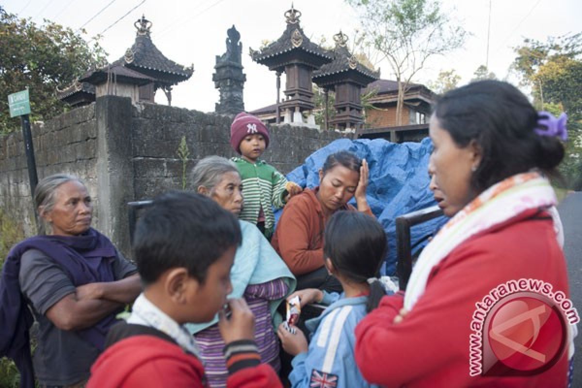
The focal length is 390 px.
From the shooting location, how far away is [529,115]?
41.9 inches

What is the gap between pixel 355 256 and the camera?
5.22 ft

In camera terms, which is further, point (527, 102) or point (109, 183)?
point (109, 183)

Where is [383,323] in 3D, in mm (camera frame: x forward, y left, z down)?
(1108, -261, 365)

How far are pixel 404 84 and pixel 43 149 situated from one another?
776 inches

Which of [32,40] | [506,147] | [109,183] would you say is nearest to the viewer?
[506,147]

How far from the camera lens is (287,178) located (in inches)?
169

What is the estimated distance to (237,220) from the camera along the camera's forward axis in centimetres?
135

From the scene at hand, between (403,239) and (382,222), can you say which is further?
(382,222)

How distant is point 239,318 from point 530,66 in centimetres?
3324

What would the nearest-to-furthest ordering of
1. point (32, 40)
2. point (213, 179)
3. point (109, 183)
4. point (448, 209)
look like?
point (448, 209) < point (213, 179) < point (109, 183) < point (32, 40)

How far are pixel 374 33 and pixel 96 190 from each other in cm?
2043

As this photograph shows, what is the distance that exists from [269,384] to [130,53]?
1319 centimetres

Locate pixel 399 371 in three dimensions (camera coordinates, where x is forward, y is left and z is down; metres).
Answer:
(1.03, -0.28, 0.46)

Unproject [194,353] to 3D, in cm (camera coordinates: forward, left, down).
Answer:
(114, 28, 46)

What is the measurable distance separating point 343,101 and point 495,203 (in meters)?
12.3

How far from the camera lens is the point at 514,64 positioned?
1146 inches

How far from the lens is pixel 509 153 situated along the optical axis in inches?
41.8

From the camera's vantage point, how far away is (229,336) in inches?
45.2

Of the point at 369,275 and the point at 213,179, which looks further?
the point at 213,179

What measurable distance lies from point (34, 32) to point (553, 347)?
1489cm

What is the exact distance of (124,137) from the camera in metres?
4.97

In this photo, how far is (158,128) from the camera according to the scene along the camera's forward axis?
5.36 meters
